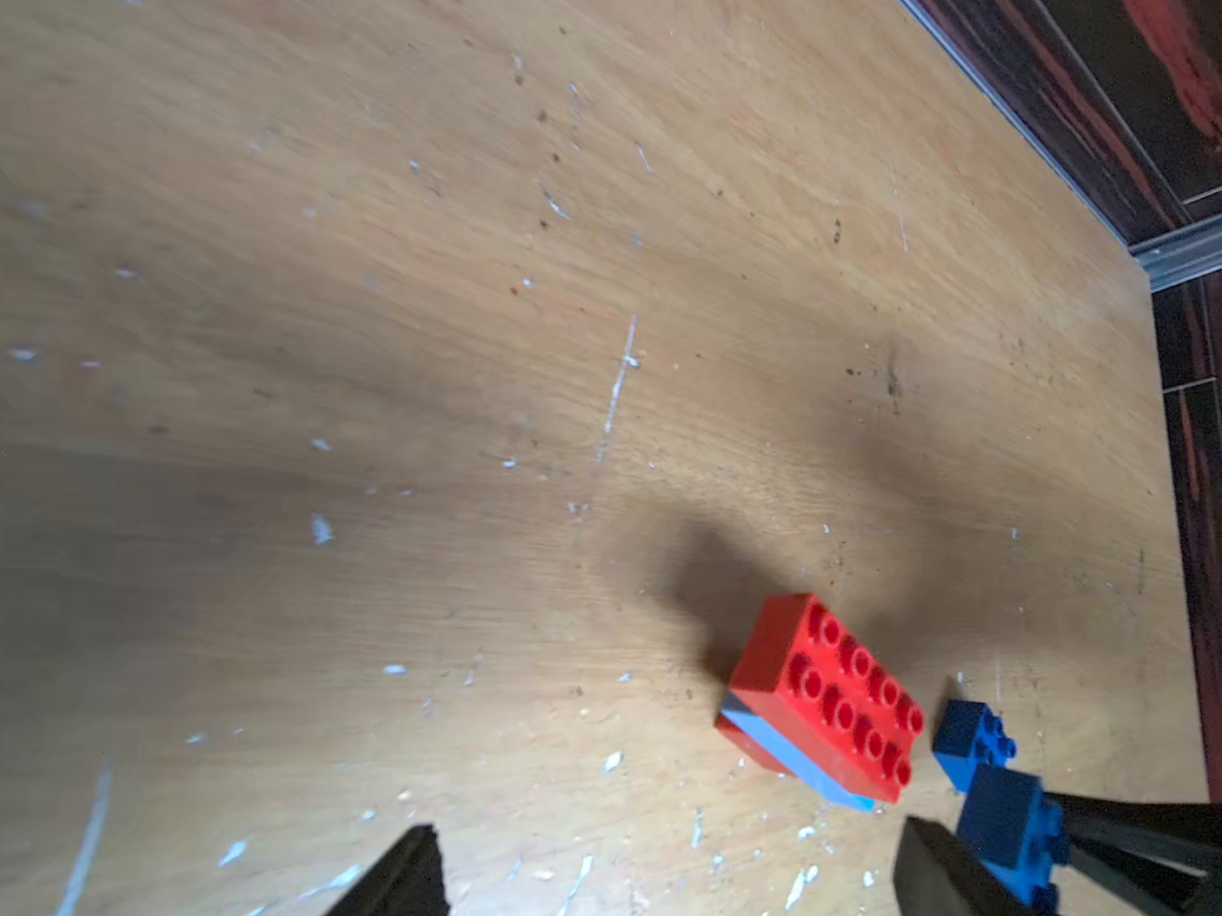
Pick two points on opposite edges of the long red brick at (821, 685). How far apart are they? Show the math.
Real size ≈ 6.4 cm
Edges: (754, 628), (910, 761)
Apparent size = sqrt((910 - 754)^2 + (761 - 628)^2) = 205 px
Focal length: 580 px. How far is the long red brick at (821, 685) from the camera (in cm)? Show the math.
Depth = focal length * real size / apparent size = 580 * 6.4 / 205 = 18.1 cm
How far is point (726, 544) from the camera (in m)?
0.23
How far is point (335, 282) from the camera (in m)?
0.16
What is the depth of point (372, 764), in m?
0.15
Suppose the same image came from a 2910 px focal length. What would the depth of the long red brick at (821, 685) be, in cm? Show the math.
Depth = focal length * real size / apparent size = 2910 * 6.4 / 205 = 90.8 cm
